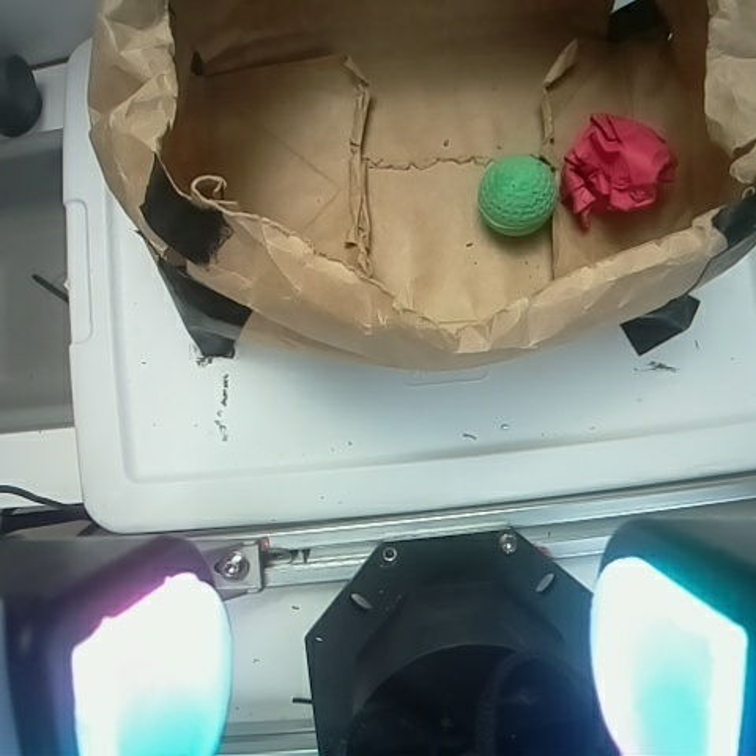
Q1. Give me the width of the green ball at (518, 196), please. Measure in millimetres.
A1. About 38 mm across.

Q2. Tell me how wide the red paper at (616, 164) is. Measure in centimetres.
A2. It's about 4.8 cm across.

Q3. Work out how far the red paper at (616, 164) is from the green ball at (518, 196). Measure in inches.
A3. 1.9 in or so.

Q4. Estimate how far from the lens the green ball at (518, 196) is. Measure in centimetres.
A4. Its depth is about 25.0 cm.

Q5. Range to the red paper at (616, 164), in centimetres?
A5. Depth: 24.4 cm.

